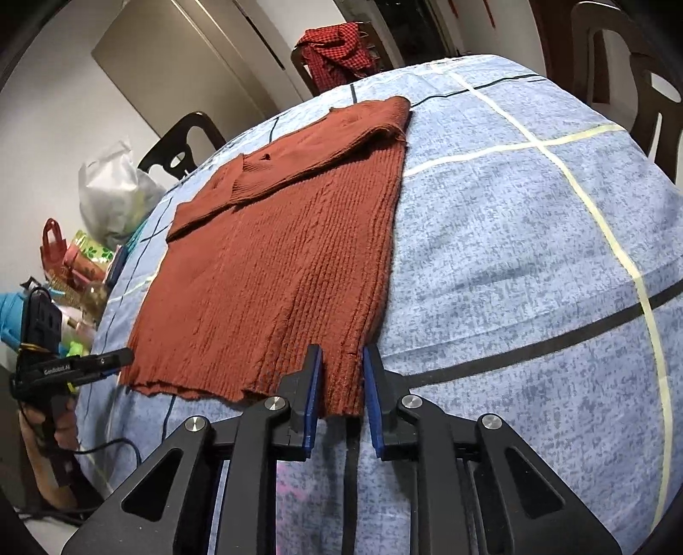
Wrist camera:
Is it the spot at (x=231, y=196) or the spot at (x=126, y=173) that's closer to the camera?
A) the spot at (x=231, y=196)
B) the spot at (x=126, y=173)
Answer: A
What's the distance from my viewpoint to the spot at (x=317, y=379)?
A) 98 mm
B) 198 mm
Answer: A
Which is closer: the spot at (x=214, y=106), the spot at (x=413, y=201)?
A) the spot at (x=214, y=106)
B) the spot at (x=413, y=201)
Answer: B
